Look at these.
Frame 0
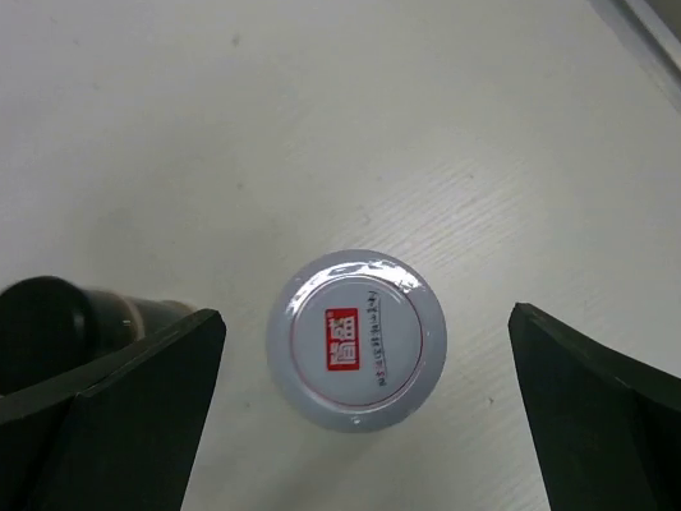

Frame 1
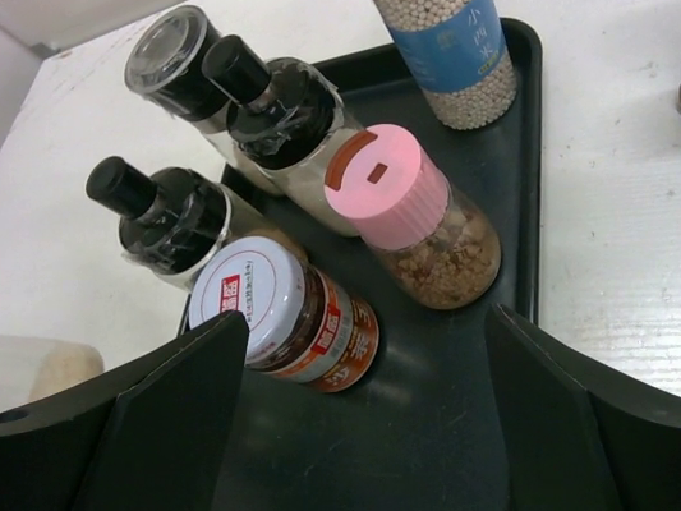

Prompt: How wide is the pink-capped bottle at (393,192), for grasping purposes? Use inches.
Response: ~1.8 inches

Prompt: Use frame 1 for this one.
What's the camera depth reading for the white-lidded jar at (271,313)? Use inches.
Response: ~8.8 inches

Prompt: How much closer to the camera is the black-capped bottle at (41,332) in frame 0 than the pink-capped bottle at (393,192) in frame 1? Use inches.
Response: 1.7 inches

